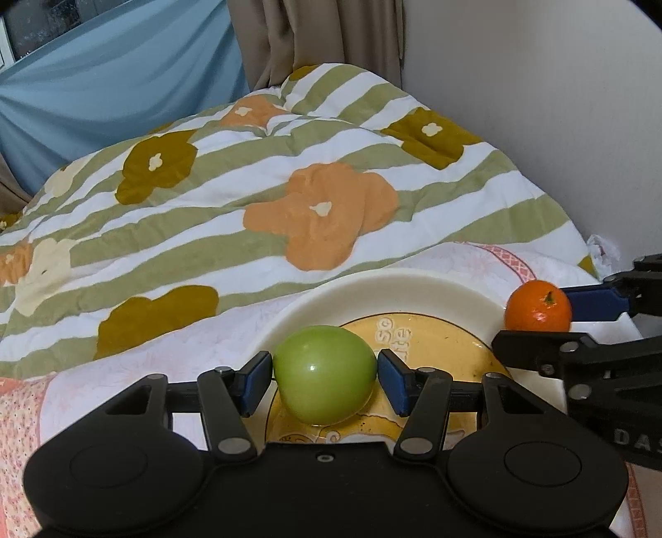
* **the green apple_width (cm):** 4.8
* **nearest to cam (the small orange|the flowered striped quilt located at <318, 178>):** small orange
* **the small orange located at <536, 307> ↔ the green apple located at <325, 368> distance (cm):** 10.0
